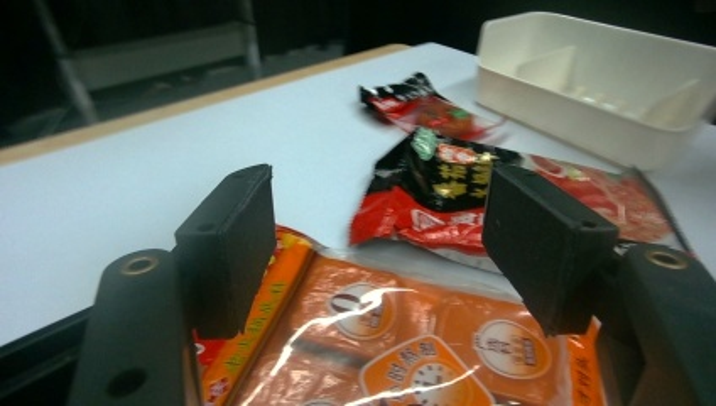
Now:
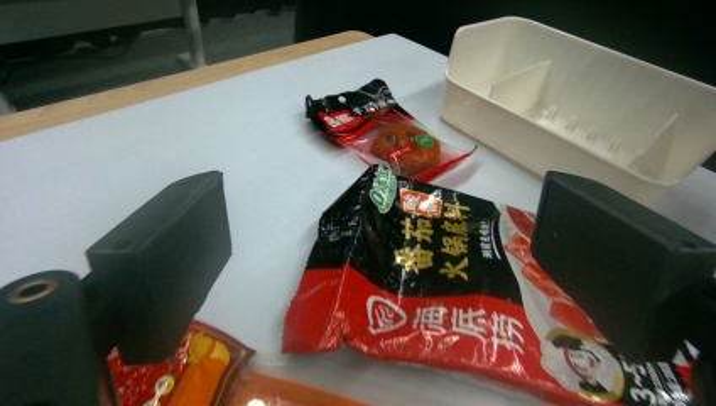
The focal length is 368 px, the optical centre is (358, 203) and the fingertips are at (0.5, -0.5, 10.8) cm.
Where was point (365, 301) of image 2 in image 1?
[411, 210]
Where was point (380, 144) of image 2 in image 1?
[422, 118]
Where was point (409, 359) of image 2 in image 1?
[446, 244]
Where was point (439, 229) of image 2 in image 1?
[471, 170]
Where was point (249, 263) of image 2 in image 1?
[320, 196]
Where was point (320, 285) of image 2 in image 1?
[376, 202]
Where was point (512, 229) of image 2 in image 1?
[533, 166]
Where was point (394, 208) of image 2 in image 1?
[434, 158]
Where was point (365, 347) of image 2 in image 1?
[412, 236]
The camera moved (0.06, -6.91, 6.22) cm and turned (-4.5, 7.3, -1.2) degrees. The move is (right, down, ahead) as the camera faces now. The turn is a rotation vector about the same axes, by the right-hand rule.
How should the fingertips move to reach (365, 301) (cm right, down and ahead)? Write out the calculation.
In image 1: (411, 210)
Lens distortion: small
Corrected for the turn = (411, 210) rotated by (4.5, -7.3, 1.2) degrees = (364, 182)
Parallax in y = 182 - 301 = -119 px
Pixels from centre = 182 - 203 = -21 px
Depth = (focal length * move down - pixels from centre * move ahead) / parallax = (368 * (-6.91) - (-21) * 6.22) / (-119) = (-2542.88 - (-130.62)) / (-119) = -2412.26 / (-119) = 20.3 cm
Right of the camera = (x - centre x) * depth / focal length = (365 - 358) * 20.3 / 368 = 0.4 cm
Down from the camera = (y - centre y) * depth / focal length = (301 - 203) * 20.3 / 368 = 5.4 cm
From the fingertips = (right, down, depth) - fingertips = (0.4, 5.4, 20.3) - (0.5, -0.5, 10.8) = (-0.1, 5.9, 9.5) cm
Between the fingers? no
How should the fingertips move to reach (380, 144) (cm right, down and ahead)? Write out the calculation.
In image 1: (422, 118)
Lens distortion: small
Corrected for the turn = (422, 118) rotated by (4.5, -7.3, 1.2) degrees = (377, 89)
Parallax in y = 89 - 144 = -55 px
Pixels from centre = 89 - 203 = -114 px
Depth = (focal length * move down - pixels from centre * move ahead) / parallax = (368 * (-6.91) - (-114) * 6.22) / (-55) = (-2542.88 - (-709.08)) / (-55) = -1833.8 / (-55) = 33.3 cm
Right of the camera = (x - centre x) * depth / focal length = (380 - 358) * 33.3 / 368 = 2.0 cm
Down from the camera = (y - centre y) * depth / focal length = (144 - 203) * 33.3 / 368 = -5.3 cm
From the fingertips = (right, down, depth) - fingertips = (2.0, -5.3, 33.3) - (0.5, -0.5, 10.8) = (1.5, -4.8, 22.5) cm
Between the fingers? no
